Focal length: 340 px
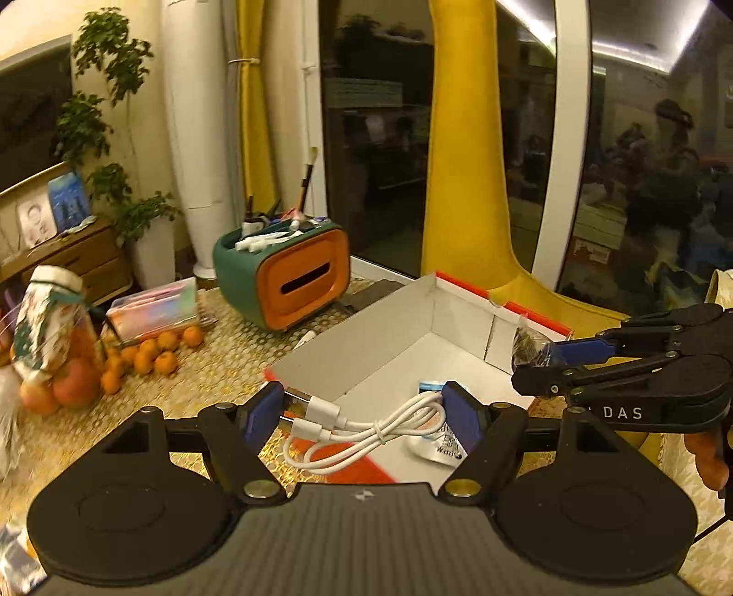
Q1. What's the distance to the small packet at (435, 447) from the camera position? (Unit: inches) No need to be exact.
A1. 13 inches.

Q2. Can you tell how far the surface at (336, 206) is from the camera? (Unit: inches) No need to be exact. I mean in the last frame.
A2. 67 inches.

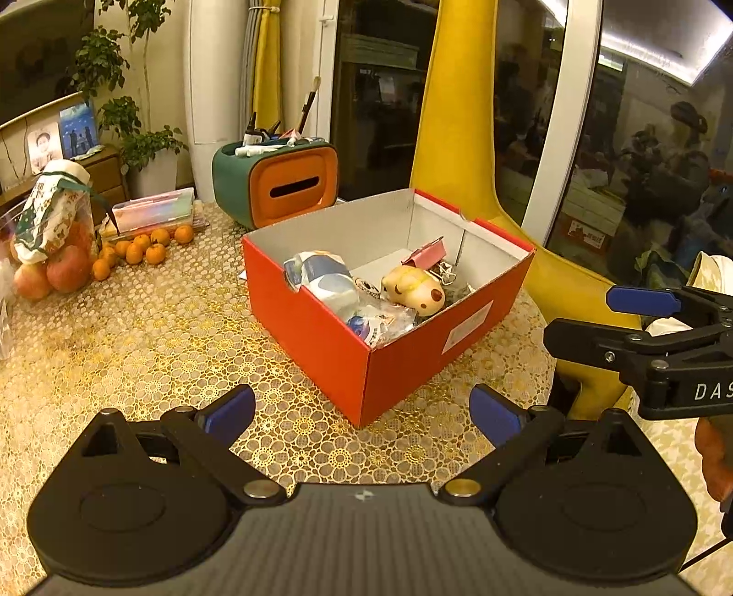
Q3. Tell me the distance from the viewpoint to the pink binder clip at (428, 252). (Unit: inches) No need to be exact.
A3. 16 inches.

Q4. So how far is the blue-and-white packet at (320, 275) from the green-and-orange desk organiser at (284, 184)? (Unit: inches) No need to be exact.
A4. 10 inches.

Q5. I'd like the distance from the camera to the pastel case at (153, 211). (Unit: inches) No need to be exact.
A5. 21 inches.

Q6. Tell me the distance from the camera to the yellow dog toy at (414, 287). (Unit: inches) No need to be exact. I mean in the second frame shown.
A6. 15 inches.

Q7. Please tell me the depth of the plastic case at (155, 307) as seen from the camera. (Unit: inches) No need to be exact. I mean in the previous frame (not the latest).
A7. 20 inches.

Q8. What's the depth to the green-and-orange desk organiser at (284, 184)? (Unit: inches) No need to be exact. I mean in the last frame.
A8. 20 inches.

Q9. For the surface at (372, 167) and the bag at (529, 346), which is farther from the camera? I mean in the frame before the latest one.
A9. The surface at (372, 167).

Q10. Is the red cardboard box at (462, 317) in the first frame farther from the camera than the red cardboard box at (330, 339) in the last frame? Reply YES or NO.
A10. YES.

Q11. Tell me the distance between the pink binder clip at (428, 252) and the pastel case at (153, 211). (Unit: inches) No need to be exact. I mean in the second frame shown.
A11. 19 inches.

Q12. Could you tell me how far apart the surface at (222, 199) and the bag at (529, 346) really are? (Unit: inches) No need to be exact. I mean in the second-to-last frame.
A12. 63 inches.

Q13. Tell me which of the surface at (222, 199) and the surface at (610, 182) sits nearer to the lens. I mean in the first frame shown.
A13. The surface at (610, 182).

